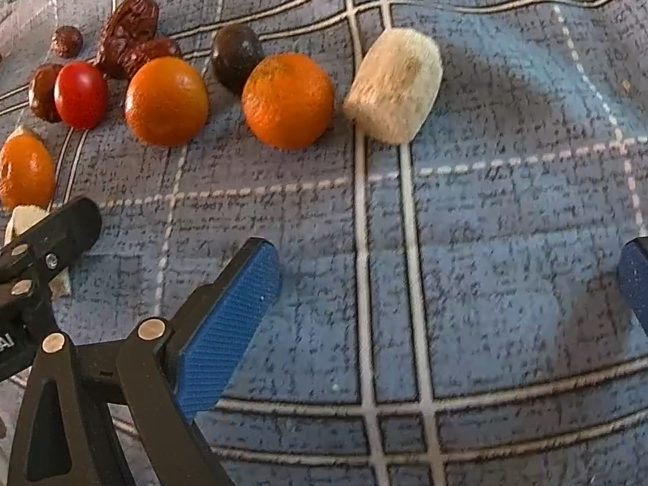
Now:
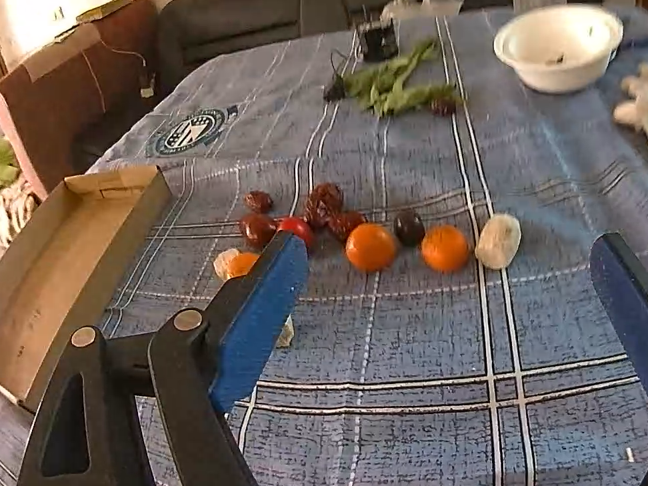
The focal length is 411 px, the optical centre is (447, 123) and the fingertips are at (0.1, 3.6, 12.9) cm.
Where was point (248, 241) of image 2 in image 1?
[33, 110]
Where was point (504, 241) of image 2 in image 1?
[404, 90]
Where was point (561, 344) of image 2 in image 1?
[519, 338]
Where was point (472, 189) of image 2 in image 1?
out of view
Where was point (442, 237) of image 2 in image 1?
[274, 80]
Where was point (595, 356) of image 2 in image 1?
[589, 365]
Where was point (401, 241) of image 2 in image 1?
[223, 84]
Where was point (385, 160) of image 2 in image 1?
out of view
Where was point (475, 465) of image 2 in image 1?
out of view
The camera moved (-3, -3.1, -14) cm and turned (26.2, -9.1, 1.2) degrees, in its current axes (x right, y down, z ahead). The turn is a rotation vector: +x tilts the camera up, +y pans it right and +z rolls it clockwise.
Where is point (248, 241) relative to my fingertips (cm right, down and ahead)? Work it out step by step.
Match in image 1: (33, 110)
Lens distortion: too large to triangulate
Depth by eye ~ 28.3 cm
Right of the camera ~ -15.5 cm
Down from the camera ~ 9.1 cm
From the fingertips = (right, down, depth) - fingertips = (-15.5, 9.1, 28.3) - (0.1, 3.6, 12.9) = (-15.6, 5.5, 15.4) cm
If I closed now, would that point be between the fingertips? no
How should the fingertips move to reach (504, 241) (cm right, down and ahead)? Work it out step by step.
Match in image 1: (404, 90)
Lens distortion: too large to triangulate
Depth by eye ~ 24.9 cm
Right of the camera ~ 3.6 cm
Down from the camera ~ 7.4 cm
From the fingertips = (right, down, depth) - fingertips = (3.6, 7.4, 24.9) - (0.1, 3.6, 12.9) = (3.5, 3.8, 12.0) cm
If I closed now, would that point be between the fingertips? no
